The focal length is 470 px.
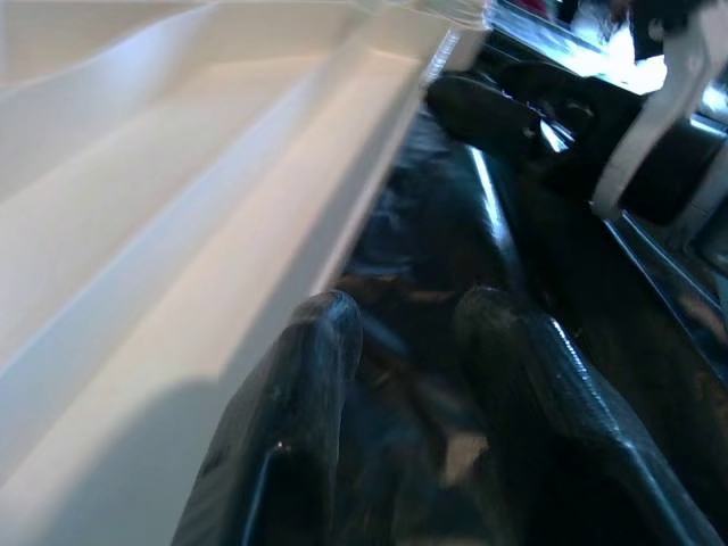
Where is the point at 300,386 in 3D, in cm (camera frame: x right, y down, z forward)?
(-1.0, 1.7, 6.5)

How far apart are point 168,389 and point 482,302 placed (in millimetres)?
82

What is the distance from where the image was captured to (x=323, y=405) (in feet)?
0.211

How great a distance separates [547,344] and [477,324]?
1.8 centimetres

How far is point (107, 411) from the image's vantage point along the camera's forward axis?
0.109 metres

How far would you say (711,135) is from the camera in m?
0.163

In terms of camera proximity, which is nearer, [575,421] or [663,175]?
[575,421]

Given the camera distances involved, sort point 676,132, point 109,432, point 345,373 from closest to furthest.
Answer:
1. point 345,373
2. point 109,432
3. point 676,132

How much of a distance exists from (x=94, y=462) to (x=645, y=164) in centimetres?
20.4

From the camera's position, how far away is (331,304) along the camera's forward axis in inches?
3.47

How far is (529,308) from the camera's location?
0.080 metres

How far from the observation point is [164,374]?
0.118 metres

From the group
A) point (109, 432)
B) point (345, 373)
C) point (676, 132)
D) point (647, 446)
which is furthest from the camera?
point (676, 132)

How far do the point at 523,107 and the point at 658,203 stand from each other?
0.222 ft

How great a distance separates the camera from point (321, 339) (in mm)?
75

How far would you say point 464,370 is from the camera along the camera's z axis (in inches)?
3.50

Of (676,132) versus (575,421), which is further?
(676,132)

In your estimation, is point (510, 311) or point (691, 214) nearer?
point (510, 311)

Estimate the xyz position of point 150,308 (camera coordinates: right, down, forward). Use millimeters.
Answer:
(-64, 12, 129)

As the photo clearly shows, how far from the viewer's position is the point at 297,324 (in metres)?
0.076

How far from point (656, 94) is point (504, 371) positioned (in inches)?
6.00

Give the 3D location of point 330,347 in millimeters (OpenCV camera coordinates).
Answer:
(-7, 13, 75)
